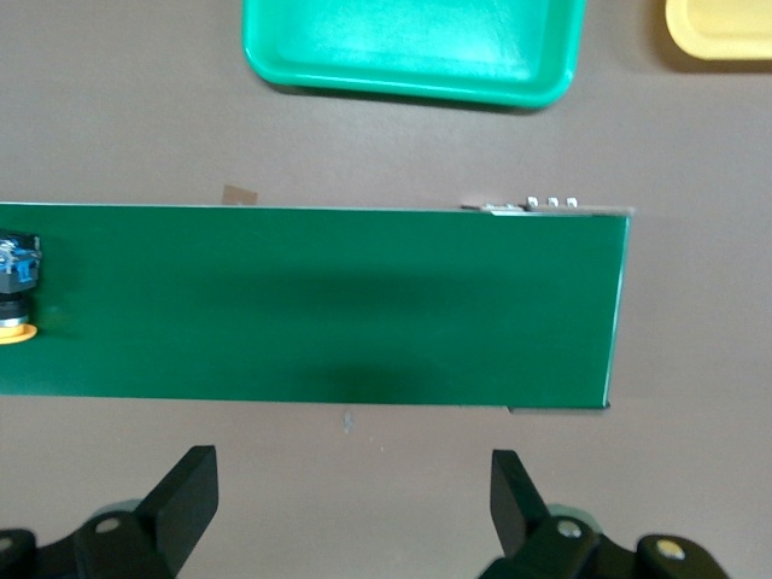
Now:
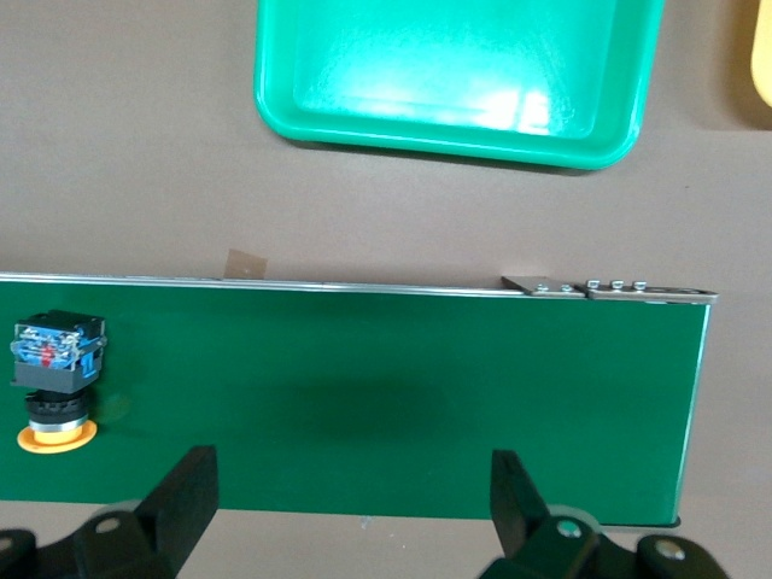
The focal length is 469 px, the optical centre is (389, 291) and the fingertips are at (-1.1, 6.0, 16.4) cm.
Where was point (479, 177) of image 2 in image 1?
[440, 118]
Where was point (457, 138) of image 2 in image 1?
[420, 81]
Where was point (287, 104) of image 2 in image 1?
[271, 53]
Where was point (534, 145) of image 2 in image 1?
[486, 86]
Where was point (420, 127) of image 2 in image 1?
[388, 73]
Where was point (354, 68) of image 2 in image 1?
[329, 22]
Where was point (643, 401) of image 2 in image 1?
[576, 300]
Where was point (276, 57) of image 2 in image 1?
[261, 12]
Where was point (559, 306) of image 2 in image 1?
[502, 220]
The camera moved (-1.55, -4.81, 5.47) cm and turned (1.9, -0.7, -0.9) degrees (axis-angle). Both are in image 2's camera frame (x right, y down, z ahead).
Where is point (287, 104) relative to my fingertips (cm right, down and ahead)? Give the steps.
Match in image 1: (271, 53)
Lens distortion: small
Without the rotation = (271, 53) rotated by (-1.9, 0.7, 0.9) degrees = (282, 71)
Parallax in y = 71 − 104 = -33 px
Pixels from centre = 71 − 291 = -220 px
Depth = (focal length × move down − pixels from centre × move ahead) ÷ parallax = (469 × (-4.81) − (-220) × 5.47) ÷ (-33) = (-2255.89 − (-1203.4)) ÷ (-33) = -1052.49 ÷ (-33) = 31.9 cm
Right of the camera = (x − centre x) × depth ÷ focal length = (287 − 389) × 31.9 ÷ 469 = -6.9 cm
Down from the camera = (y − centre y) × depth ÷ focal length = (104 − 291) × 31.9 ÷ 469 = -12.7 cm
From the fingertips = (right, down, depth) − fingertips = (-6.9, -12.7, 31.9) − (-1.1, 6.0, 16.4) = (-5.8, -18.7, 15.5) cm
Is that point where the fingertips would close? no
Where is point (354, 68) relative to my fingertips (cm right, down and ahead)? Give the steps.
Match in image 1: (329, 22)
Lens distortion: small, but there's too little parallax to triangulate reliably
Depth by eye ≈ 31.9 cm
Right of the camera = (x − centre x) × depth ÷ focal length = (354 − 389) × 31.9 ÷ 469 = -2.4 cm
Down from the camera = (y − centre y) × depth ÷ focal length = (68 − 291) × 31.9 ÷ 469 = -15.2 cm
From the fingertips = (right, down, depth) − fingertips = (-2.4, -15.2, 31.9) − (-1.1, 6.0, 16.4) = (-1.3, -21.2, 15.5) cm
Is that point where the fingertips would close? no
